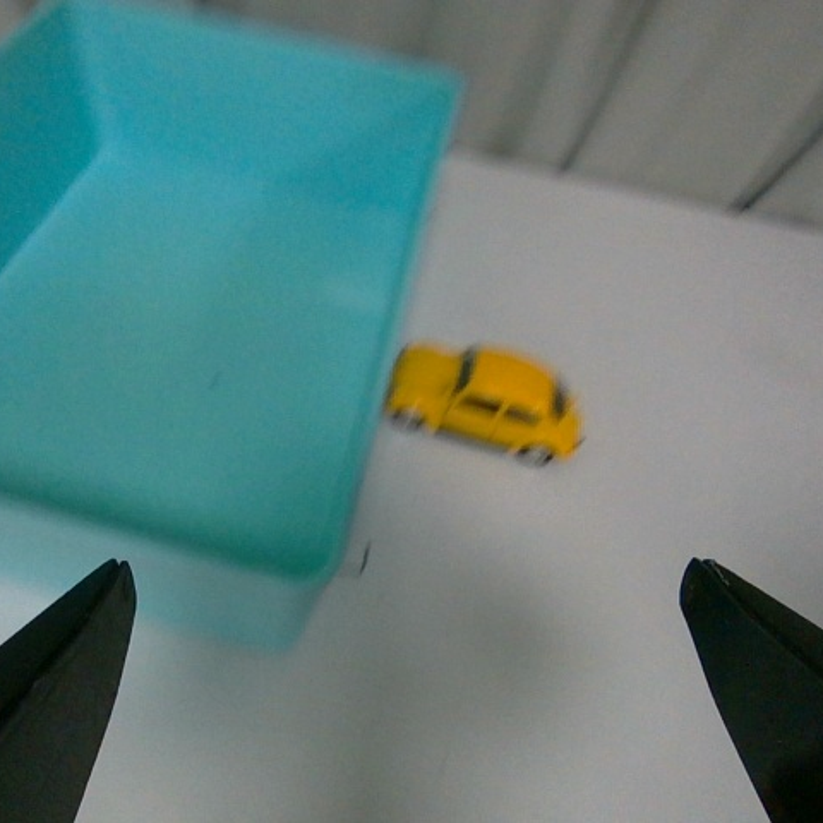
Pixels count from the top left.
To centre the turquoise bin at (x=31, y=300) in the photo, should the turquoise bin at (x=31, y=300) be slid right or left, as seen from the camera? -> right
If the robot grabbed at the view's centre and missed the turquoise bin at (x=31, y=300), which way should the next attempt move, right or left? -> left
